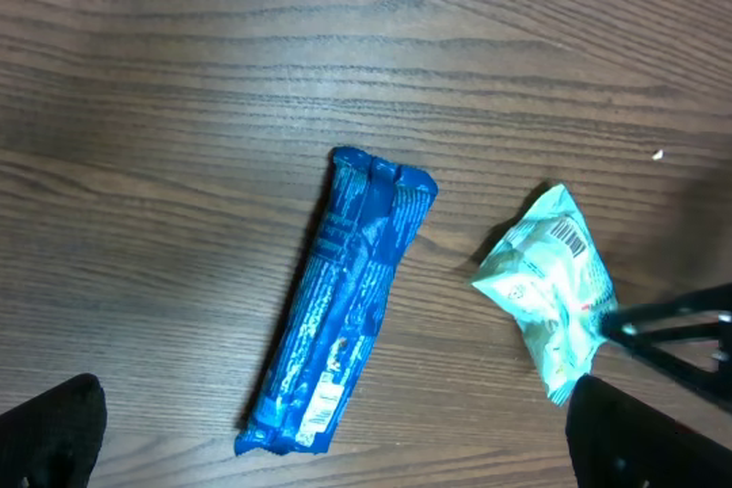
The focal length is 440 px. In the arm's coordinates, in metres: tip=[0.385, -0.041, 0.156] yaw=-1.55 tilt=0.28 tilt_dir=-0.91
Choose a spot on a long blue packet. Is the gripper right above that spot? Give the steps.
Long blue packet: pixel (384, 191)
Going straight down, the gripper lands at: (262, 223)
Gap right in the picture ~ 0.063 m
Gap up in the picture ~ 0.021 m
Picture right, in the arm's axes = (cos(yaw), sin(yaw)) = (cos(-1.55), sin(-1.55)) = (0.021, -1.000)
Picture up, in the arm's axes = (-sin(yaw), cos(yaw)) = (1.000, 0.021)
Move = gap right * picture right + gap up * picture up = 0.063 * (0.021, -1.000) + 0.021 * (1.000, 0.021) = (0.022, -0.063) m
New position = tip + move = (0.385, -0.041) + (0.022, -0.063) = (0.407, -0.104) m
Distance to move = sqrt(0.022**2 + (-0.063)**2) = 0.067 m
Lined up (within 0.02 m)? 0.067 >= 0.02, so no
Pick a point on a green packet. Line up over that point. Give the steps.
Green packet: pixel (542, 277)
Going straight down, the gripper lands at: (262, 223)
Gap right in the picture ~ 0.165 m
Gap up in the picture ~ -0.033 m
Picture right, in the arm's axes = (cos(yaw), sin(yaw)) = (cos(-1.55), sin(-1.55)) = (0.021, -1.000)
Picture up, in the arm's axes = (-sin(yaw), cos(yaw)) = (1.000, 0.021)
Move = gap right * picture right + gap up * picture up = 0.165 * (0.021, -1.000) + (-0.033) * (1.000, 0.021) = (-0.030, -0.166) m
New position = tip + move = (0.385, -0.041) + (-0.030, -0.166) = (0.355, -0.207) m
Distance to move = sqrt((-0.030)**2 + (-0.166)**2) = 0.169 m
Lined up to begin with (within 0.02 m)? 0.169 >= 0.02, so no
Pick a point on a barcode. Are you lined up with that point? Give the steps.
Barcode: pixel (564, 232)
Going straight down, the gripper lands at: (262, 223)
Gap right in the picture ~ 0.183 m
Gap up in the picture ~ -0.008 m
Picture right, in the arm's axes = (cos(yaw), sin(yaw)) = (cos(-1.55), sin(-1.55)) = (0.021, -1.000)
Picture up, in the arm's axes = (-sin(yaw), cos(yaw)) = (1.000, 0.021)
Move = gap right * picture right + gap up * picture up = 0.183 * (0.021, -1.000) + (-0.008) * (1.000, 0.021) = (-0.004, -0.183) m
New position = tip + move = (0.385, -0.041) + (-0.004, -0.183) = (0.381, -0.224) m
Distance to move = sqrt((-0.004)**2 + (-0.183)**2) = 0.183 m
Lined up (within 0.02 m)? 0.183 >= 0.02, so no
